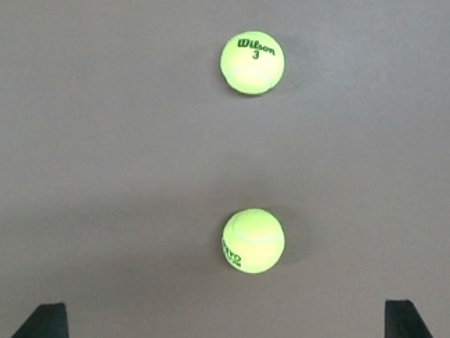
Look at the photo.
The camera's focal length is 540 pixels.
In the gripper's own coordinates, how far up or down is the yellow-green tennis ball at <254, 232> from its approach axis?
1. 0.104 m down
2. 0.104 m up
1
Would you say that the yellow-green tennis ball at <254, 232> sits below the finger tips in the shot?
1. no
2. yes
1
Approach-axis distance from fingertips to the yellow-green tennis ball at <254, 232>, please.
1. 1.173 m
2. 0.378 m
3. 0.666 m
2
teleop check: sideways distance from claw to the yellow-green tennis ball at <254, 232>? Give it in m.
0.006 m to the right
